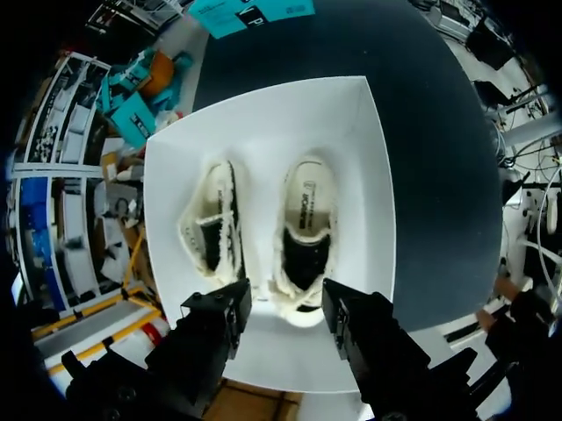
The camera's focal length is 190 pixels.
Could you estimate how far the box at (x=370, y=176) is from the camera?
0.209 metres
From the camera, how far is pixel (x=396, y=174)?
0.256 metres
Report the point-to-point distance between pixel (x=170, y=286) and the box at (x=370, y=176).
0.325 metres
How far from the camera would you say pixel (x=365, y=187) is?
0.251 metres
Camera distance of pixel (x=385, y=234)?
0.163 metres
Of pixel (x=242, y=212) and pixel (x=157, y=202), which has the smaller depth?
pixel (x=157, y=202)
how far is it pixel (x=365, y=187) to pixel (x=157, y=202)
0.308 metres
